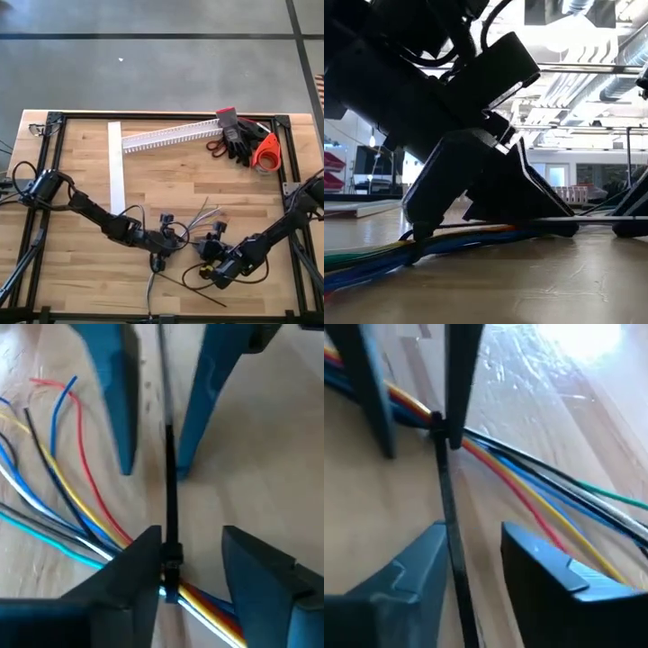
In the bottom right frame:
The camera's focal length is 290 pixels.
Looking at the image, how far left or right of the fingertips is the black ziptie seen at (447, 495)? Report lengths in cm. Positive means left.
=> +1.1
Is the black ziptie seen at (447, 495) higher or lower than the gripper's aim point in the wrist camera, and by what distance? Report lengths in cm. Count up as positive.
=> +1.0
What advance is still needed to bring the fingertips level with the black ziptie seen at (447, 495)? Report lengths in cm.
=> 1.5
